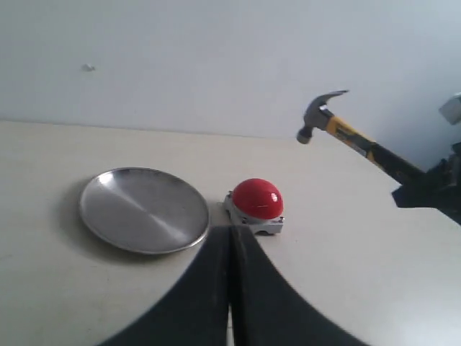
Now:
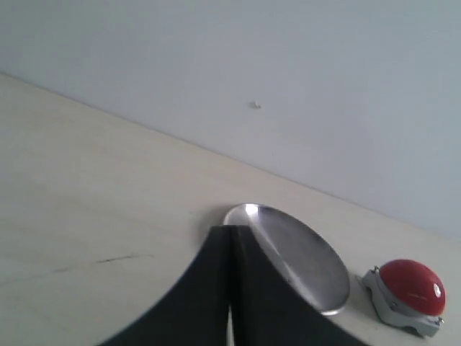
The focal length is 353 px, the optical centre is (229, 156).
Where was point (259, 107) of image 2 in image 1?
[93, 68]
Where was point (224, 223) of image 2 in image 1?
[81, 200]
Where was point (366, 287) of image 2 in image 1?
[225, 210]
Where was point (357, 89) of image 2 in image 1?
[187, 30]
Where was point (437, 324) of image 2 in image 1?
[280, 221]
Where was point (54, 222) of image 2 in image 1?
out of view
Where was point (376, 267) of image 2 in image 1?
[230, 192]
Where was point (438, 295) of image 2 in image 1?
[275, 201]
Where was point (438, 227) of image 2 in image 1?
[292, 132]
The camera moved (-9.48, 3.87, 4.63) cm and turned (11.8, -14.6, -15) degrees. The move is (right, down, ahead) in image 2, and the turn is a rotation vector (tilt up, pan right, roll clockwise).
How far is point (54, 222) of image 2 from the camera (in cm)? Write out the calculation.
Same point in image 1: out of view, so can't triangulate
Depth by eye: about 37.7 cm
